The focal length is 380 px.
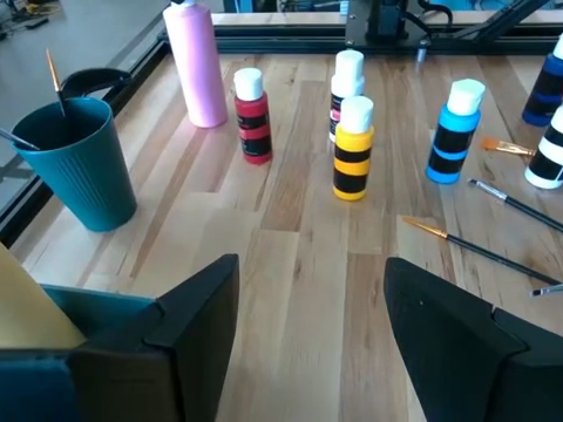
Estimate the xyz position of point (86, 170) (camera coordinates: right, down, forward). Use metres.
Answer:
(-0.159, -0.033, 0.309)

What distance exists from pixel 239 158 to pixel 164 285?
0.575ft

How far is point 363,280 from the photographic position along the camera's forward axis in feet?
1.02

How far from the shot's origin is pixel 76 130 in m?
0.35

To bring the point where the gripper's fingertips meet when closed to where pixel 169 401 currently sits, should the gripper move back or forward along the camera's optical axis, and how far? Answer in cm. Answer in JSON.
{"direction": "back", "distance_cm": 5.4}

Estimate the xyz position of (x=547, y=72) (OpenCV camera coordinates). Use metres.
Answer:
(0.285, -0.149, 0.404)

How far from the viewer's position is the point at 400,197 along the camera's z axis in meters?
0.38

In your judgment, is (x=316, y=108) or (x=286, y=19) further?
(x=286, y=19)

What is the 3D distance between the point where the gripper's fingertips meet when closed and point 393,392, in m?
0.18

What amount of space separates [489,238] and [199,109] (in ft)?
1.13

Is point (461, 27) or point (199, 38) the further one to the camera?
point (461, 27)

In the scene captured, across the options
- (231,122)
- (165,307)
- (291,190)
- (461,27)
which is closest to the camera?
(165,307)

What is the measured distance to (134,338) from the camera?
61mm

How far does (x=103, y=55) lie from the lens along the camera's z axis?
9.375 ft

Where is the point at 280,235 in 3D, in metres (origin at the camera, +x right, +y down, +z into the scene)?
(0.000, 0.022, 0.351)

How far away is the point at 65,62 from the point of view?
2.82 m

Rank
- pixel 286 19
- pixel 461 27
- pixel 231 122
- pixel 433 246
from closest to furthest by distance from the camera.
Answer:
1. pixel 433 246
2. pixel 231 122
3. pixel 461 27
4. pixel 286 19

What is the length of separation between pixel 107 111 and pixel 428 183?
310 mm

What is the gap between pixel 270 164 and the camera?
0.42 meters

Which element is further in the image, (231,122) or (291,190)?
(231,122)

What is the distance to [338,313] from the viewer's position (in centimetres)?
29.2

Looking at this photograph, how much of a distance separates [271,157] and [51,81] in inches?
111.19

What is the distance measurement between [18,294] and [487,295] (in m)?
0.32

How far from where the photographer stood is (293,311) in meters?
0.30

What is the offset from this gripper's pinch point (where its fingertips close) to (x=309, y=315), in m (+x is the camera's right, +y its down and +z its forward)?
(0.011, 0.061, 0.183)

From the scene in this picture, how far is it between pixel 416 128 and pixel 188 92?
10.87 inches

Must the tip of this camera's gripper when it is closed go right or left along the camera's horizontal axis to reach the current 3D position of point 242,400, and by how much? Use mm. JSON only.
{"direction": "left", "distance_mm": 36}
